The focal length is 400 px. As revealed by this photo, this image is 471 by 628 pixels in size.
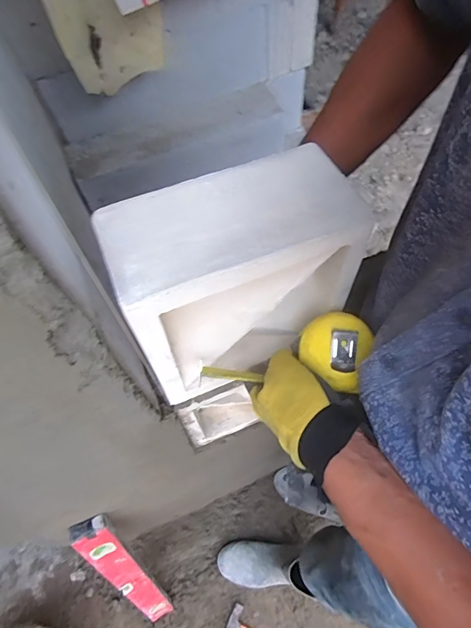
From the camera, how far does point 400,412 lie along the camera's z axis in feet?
0.95

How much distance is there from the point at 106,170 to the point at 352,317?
0.86m

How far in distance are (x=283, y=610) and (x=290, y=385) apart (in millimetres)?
1072

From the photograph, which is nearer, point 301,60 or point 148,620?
point 148,620

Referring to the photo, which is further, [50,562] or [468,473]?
[50,562]

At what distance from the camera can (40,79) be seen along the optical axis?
91.9 cm

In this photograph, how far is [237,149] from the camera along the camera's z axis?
111.7 cm

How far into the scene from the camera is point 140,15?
87.5cm

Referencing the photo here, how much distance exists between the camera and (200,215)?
0.31 metres

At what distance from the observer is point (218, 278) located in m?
0.28

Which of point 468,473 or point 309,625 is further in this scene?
point 309,625

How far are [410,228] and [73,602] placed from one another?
1295 millimetres

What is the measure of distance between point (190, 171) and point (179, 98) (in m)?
0.20

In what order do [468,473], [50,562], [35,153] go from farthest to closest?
[50,562] > [35,153] > [468,473]

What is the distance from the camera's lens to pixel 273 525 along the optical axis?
117.2cm

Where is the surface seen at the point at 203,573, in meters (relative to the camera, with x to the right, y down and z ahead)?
(-0.089, 0.716, 1.107)

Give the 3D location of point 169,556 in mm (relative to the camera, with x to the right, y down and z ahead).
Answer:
(-183, 670, 1107)

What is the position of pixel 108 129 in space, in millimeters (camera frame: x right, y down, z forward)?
(-347, -506, 1098)

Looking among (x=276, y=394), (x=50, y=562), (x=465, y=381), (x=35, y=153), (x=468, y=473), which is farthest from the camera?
(x=50, y=562)

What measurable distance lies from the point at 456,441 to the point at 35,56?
3.527 ft

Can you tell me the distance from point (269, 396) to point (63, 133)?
1.00 meters

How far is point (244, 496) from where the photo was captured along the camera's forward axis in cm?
117.9

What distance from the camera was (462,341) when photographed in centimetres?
23.3
